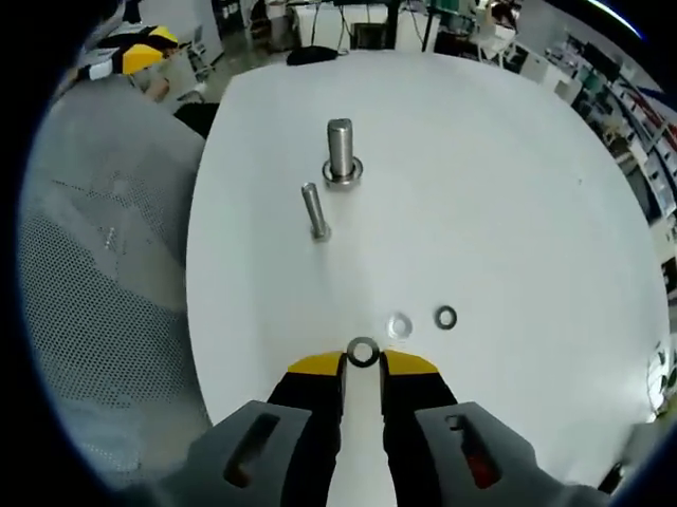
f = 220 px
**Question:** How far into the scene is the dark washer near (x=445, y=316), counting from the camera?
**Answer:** 0.162 m

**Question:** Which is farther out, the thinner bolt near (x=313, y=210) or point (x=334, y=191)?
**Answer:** point (x=334, y=191)

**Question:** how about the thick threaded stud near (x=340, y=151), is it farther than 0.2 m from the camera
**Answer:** nope

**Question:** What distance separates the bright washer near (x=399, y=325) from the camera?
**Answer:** 0.161 m

